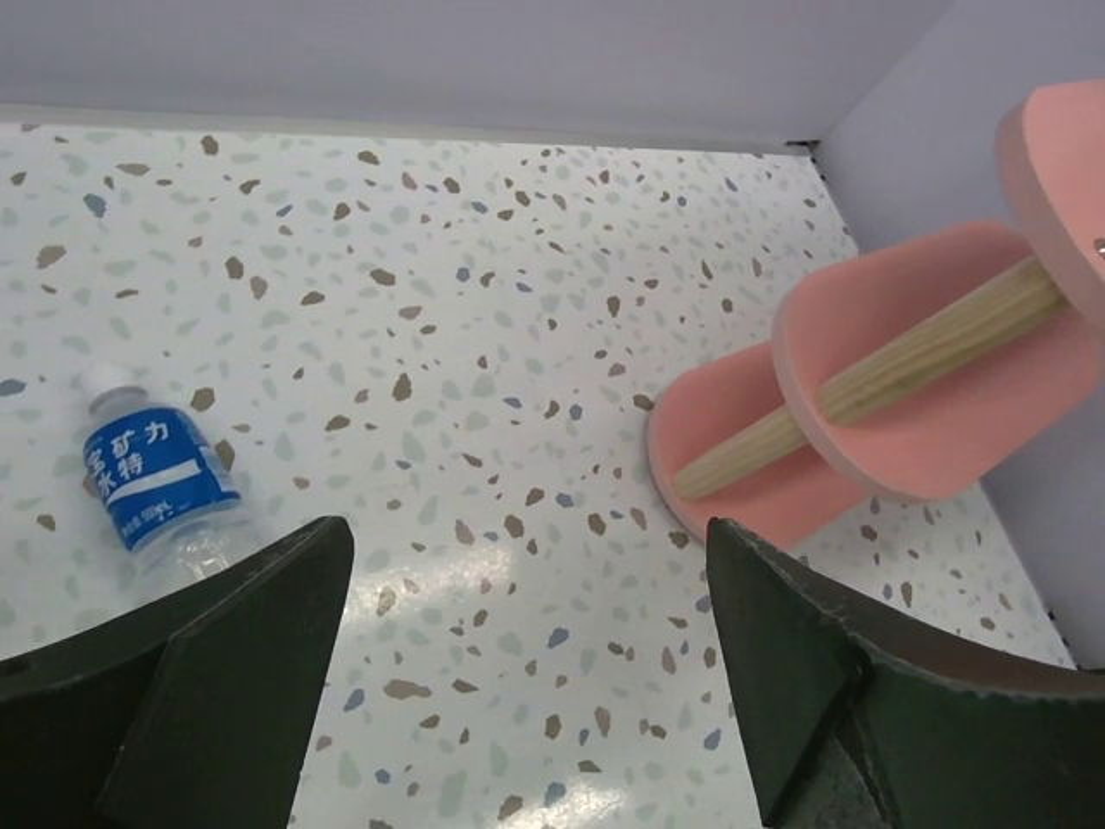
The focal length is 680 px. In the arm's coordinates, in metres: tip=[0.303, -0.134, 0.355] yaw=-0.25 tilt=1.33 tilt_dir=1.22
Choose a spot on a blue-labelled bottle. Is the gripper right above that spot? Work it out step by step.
Blue-labelled bottle: pixel (170, 499)
Spot straight below the gripper: (346, 680)
Gap right in the picture: about -0.115 m
Gap up in the picture: about 0.085 m
Picture right, in the arm's axes = (cos(yaw), sin(yaw)) = (cos(-0.25), sin(-0.25)) = (0.969, -0.247)
Picture up, in the arm's axes = (-sin(yaw), cos(yaw)) = (0.247, 0.969)
Move = gap right * picture right + gap up * picture up = -0.115 * (0.969, -0.247) + 0.085 * (0.247, 0.969) = (-0.090, 0.111) m
Goal = tip + move = (0.303, -0.134) + (-0.090, 0.111) = (0.213, -0.023) m
Distance to move = sqrt((-0.090)^2 + 0.111^2) = 0.143 m
Lined up (within 0.02 m)? 0.143 >= 0.02, so no
